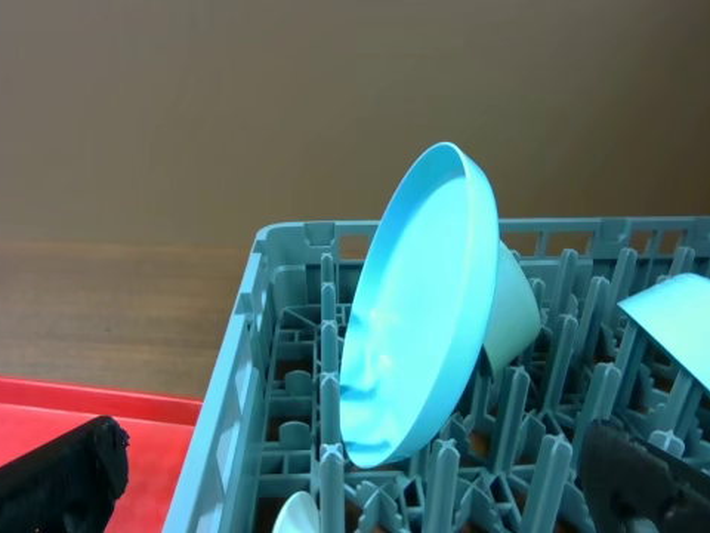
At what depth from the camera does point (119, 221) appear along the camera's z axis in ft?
2.133

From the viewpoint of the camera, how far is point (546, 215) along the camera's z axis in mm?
614

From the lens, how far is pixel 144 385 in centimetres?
39.9

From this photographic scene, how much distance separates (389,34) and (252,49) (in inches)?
6.23

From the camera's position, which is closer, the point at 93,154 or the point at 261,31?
the point at 261,31

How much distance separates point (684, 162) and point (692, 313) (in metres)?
0.386

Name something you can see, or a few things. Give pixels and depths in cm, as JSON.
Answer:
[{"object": "mint-green bowl", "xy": [515, 302], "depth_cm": 31.3}, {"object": "plate", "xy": [416, 313], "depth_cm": 32.1}]

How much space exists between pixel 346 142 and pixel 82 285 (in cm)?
35.7

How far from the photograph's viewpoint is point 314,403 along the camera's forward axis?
1.167 feet

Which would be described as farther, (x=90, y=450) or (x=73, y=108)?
(x=73, y=108)

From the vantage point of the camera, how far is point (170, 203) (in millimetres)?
635

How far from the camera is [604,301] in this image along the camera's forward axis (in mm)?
379

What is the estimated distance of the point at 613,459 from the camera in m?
0.084

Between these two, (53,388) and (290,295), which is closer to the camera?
(53,388)

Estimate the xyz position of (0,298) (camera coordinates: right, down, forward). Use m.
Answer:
(-0.396, 0.035, 0.528)

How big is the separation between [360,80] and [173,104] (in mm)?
229

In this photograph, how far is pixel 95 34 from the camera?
55.1 cm

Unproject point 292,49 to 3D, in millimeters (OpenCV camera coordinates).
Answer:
(-72, -248, 546)
